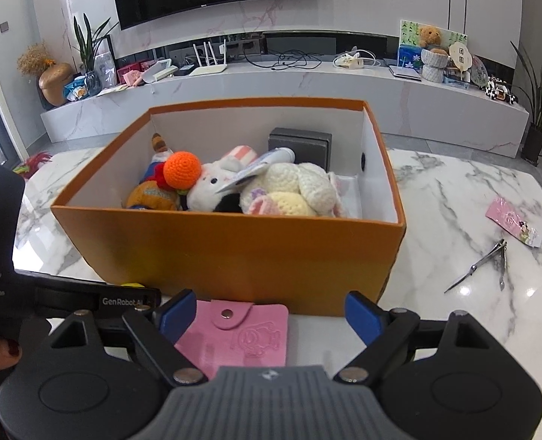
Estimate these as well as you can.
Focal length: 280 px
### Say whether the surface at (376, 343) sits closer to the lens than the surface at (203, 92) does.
Yes.

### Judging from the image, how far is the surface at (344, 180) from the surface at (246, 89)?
The estimated distance from the surface at (246, 89) to the surface at (344, 180) is 1026 mm.

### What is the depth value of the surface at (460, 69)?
The z-distance from the camera to the surface at (460, 69) is 1035 mm.

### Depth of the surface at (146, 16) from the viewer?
The surface at (146, 16) appears at a camera distance of 1126 mm.

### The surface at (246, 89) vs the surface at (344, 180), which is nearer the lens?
In the comparison between the surface at (246, 89) and the surface at (344, 180), the closer to the camera is the surface at (344, 180).

